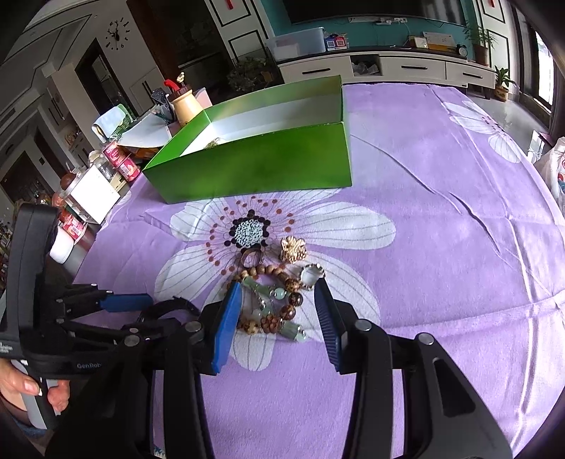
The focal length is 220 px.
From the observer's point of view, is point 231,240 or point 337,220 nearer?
point 337,220

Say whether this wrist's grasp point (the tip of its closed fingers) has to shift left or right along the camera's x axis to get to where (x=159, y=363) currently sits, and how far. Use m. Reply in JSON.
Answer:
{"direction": "left", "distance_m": 0.043}

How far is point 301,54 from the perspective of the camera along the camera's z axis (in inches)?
53.39

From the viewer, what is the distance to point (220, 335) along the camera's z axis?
0.238ft

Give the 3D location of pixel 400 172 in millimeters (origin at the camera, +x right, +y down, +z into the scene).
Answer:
(133, -63, 206)

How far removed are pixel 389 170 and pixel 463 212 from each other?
9.6 cm

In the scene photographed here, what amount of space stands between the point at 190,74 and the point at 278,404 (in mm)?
3487

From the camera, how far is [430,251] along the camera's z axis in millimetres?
144

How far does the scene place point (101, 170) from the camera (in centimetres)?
48.7

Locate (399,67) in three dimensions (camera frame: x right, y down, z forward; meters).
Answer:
(0.964, -1.300, 1.170)

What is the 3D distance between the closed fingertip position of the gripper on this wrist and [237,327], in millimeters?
55

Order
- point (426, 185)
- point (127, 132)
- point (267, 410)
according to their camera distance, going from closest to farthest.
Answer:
point (267, 410) < point (426, 185) < point (127, 132)

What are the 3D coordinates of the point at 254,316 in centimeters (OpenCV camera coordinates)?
(-1.9, 6.7, 15.6)

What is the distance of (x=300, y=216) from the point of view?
0.209 meters

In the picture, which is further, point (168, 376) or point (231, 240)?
point (231, 240)

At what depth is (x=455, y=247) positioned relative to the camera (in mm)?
136

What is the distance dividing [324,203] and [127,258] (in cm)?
28.7

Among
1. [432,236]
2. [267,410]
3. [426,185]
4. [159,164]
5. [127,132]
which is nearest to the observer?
[267,410]

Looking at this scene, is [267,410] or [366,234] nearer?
[267,410]

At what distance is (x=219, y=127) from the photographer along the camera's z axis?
40.6 cm

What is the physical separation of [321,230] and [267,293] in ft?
0.241

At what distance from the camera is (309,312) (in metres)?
0.150

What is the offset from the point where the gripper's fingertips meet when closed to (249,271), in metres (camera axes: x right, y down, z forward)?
(-0.027, -0.001, 0.054)

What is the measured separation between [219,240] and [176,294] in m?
0.075

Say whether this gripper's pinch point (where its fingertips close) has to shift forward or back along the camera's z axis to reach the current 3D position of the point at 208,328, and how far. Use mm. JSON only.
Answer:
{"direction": "back", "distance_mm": 53}

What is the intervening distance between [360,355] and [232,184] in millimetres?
225

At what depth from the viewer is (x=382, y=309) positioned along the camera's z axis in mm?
132
